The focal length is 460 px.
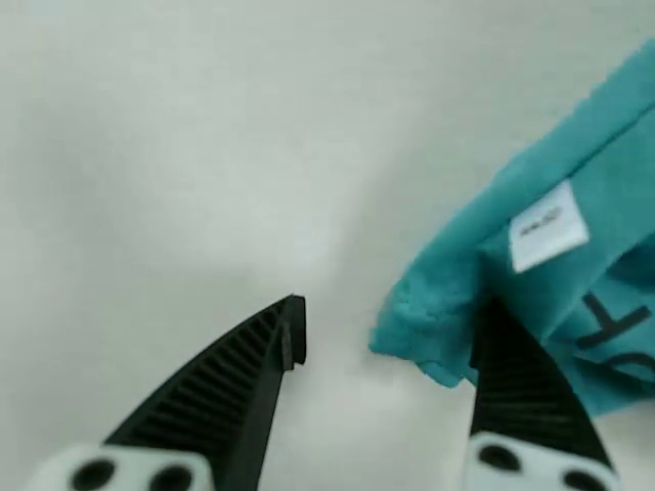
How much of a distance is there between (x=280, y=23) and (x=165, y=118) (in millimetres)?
50

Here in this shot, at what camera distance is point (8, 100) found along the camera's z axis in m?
0.170

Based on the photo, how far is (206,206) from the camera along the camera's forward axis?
0.523 feet

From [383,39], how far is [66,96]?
0.113 metres

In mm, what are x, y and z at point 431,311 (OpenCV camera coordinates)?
(28, 18, 127)

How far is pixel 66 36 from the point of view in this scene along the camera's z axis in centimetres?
16.1

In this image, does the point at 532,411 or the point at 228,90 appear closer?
the point at 532,411

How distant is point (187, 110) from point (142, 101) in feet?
0.056

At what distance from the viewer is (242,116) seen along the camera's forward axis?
152mm

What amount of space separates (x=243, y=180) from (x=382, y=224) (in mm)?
49

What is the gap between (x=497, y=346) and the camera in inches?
4.17

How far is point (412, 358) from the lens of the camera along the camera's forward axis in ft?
0.459

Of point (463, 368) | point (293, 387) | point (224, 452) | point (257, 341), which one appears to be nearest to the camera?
point (224, 452)

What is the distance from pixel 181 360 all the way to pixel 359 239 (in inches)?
3.20

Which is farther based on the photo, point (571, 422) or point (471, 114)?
point (471, 114)

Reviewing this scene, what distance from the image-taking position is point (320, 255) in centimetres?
15.4

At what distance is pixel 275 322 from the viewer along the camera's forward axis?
0.122 m

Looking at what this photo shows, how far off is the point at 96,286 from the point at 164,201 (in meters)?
0.044

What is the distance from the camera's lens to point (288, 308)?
128 mm

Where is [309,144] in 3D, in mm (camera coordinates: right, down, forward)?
(-6, -32, 148)

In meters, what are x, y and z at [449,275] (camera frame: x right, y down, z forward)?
(0.032, 0.008, 0.123)

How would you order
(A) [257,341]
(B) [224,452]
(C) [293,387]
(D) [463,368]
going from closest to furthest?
(B) [224,452], (A) [257,341], (D) [463,368], (C) [293,387]

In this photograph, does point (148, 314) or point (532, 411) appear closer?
point (532, 411)
